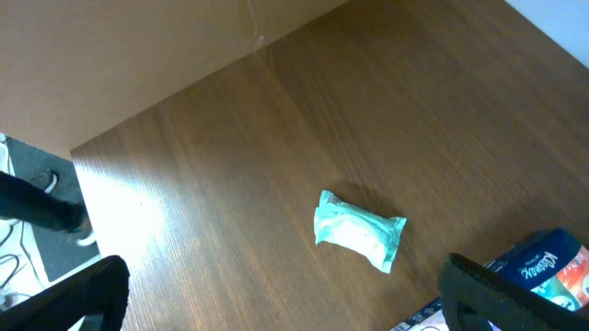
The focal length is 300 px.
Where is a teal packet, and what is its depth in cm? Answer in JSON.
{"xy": [348, 226], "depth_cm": 39.1}
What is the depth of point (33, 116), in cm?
42.8
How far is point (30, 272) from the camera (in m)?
1.32
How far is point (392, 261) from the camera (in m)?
0.37
